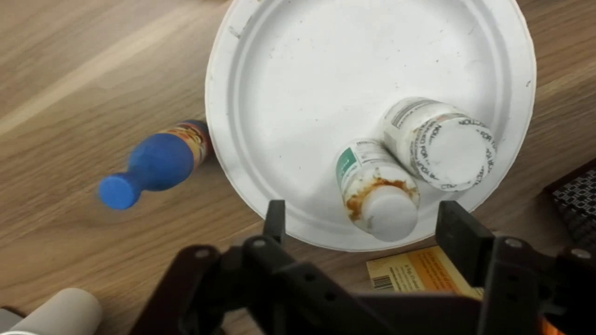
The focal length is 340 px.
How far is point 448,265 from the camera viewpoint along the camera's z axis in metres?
0.25

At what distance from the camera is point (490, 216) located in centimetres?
27.2

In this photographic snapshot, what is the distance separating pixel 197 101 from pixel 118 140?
6.9cm

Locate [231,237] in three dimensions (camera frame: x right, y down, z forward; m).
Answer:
(-0.056, 0.056, 0.282)

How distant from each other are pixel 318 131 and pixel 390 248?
11.5 cm

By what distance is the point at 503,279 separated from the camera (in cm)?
9.3

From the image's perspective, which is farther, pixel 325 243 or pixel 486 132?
pixel 325 243

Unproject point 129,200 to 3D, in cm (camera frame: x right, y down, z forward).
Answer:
(-7.7, 1.4, 15.4)

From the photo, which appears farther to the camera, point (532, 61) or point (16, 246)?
point (16, 246)

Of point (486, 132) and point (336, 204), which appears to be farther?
point (336, 204)

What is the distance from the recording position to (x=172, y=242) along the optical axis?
28.4 cm

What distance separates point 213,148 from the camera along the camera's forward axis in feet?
0.85

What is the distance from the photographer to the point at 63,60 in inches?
9.56

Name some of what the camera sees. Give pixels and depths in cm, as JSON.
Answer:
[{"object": "white plate", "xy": [321, 93], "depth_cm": 24.4}]

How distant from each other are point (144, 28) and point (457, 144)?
0.702 ft

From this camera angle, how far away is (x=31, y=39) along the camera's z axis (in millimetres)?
239

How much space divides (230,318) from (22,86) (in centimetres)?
24.8

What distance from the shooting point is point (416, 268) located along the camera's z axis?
25.8cm
